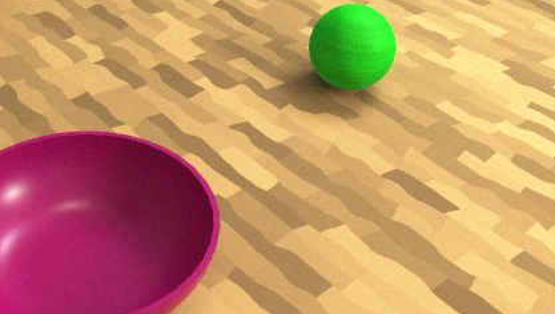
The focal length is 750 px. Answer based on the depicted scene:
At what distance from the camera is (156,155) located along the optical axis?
37.9cm

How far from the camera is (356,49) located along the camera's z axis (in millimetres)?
471

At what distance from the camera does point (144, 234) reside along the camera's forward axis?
1.229ft

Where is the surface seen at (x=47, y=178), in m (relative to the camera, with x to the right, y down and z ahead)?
(-0.118, 0.012, 0.378)

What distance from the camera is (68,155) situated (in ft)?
1.249

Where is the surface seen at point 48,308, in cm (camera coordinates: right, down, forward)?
(-10.2, 6.8, 33.3)

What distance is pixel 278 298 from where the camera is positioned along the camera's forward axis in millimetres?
361

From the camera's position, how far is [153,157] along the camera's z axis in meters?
0.380

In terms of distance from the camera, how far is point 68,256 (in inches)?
14.10

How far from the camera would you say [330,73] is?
0.485 m

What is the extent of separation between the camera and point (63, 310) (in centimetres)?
33.3

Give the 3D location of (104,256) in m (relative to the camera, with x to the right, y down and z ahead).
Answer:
(-0.084, 0.048, 0.361)
